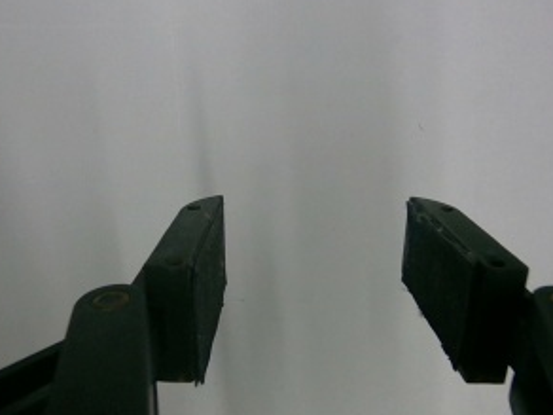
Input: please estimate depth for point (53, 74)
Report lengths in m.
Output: Point (53, 74) sits about 0.157 m away.
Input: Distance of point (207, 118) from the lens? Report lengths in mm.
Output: 173 mm.
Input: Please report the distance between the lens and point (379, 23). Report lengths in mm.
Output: Estimated at 185 mm.
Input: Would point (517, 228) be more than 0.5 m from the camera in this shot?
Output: Nope.
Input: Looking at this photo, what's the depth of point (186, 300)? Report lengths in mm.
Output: It's about 70 mm away.
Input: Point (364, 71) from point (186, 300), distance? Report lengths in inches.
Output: I get 5.9 in.
